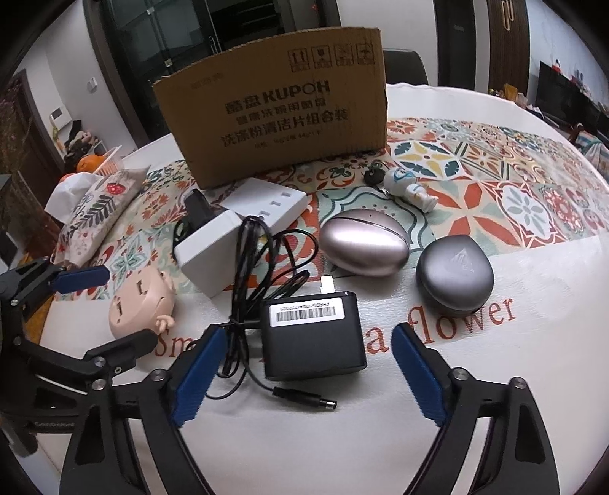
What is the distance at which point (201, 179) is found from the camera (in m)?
0.242

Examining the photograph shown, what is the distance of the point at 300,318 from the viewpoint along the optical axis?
11.5 centimetres

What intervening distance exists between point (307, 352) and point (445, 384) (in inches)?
2.57

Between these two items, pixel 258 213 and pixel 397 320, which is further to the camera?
pixel 258 213

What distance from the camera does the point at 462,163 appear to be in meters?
0.220

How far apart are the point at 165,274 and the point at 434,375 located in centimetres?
18.9

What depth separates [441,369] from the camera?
0.070 m

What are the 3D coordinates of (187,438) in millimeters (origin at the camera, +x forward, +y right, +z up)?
(107, -80, -117)

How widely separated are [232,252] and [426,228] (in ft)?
0.495

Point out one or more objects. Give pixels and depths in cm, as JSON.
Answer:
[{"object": "black adapter", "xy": [312, 335], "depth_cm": 11.1}]

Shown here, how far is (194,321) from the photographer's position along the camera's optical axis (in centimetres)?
16.0

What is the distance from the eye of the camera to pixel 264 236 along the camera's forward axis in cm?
19.6

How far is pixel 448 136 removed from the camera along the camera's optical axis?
26.3 centimetres

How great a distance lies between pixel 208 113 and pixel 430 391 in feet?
0.860

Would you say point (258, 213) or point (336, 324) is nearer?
point (336, 324)

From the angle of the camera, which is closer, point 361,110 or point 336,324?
point 336,324

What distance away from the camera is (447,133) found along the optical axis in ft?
0.884

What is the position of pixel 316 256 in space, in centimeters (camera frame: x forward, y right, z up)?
(17.5, 0.6, 0.4)
